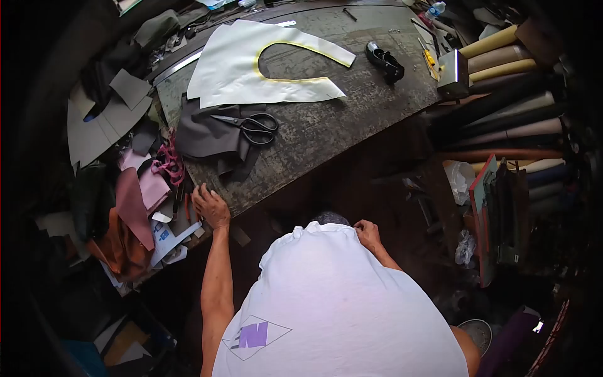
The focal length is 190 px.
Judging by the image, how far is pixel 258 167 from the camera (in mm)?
566

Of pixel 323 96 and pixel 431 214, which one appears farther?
pixel 431 214

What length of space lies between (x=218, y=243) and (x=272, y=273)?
0.199 metres

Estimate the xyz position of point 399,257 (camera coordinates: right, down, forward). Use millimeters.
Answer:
(871, 570, 1637)

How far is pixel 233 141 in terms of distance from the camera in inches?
20.91

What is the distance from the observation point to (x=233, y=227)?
4.052ft

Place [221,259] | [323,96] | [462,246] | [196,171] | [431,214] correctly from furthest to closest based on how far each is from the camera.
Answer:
[431,214] > [462,246] > [323,96] > [196,171] > [221,259]

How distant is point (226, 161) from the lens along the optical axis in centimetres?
53.8

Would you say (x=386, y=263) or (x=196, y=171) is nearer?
(x=386, y=263)

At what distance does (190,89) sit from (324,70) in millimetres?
474

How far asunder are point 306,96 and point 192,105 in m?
0.387

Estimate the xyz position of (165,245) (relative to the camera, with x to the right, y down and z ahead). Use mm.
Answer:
(-489, 162, 516)

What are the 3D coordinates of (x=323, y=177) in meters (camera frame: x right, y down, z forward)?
(0.100, -0.139, 1.269)

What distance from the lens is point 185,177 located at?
20.54 inches

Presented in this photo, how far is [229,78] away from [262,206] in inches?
33.54

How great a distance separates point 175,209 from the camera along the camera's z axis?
0.519 metres

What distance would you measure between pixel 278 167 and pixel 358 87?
42.2 centimetres

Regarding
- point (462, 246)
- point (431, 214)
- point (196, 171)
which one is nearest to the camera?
point (196, 171)

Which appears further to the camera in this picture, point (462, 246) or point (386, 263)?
point (462, 246)

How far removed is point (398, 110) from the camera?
64.5cm

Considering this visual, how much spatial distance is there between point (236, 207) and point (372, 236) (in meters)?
0.422

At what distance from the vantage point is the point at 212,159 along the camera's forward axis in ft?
1.728

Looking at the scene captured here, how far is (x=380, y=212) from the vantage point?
1.456 metres
